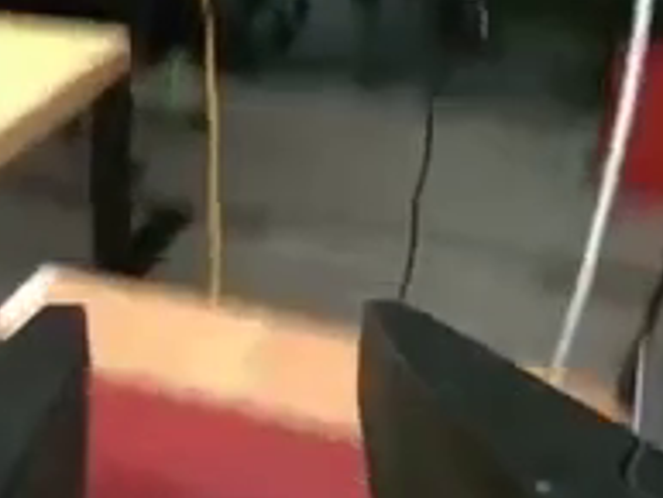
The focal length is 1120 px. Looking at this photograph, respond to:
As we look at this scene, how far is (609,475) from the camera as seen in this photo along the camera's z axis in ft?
0.249

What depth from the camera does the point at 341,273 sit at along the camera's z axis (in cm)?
208.4

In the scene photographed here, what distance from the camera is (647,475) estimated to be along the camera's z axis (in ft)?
0.250

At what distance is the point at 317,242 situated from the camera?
2.187 metres

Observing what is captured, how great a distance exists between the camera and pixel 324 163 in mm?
2513

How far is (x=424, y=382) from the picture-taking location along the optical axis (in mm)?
93

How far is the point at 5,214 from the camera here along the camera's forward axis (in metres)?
2.000
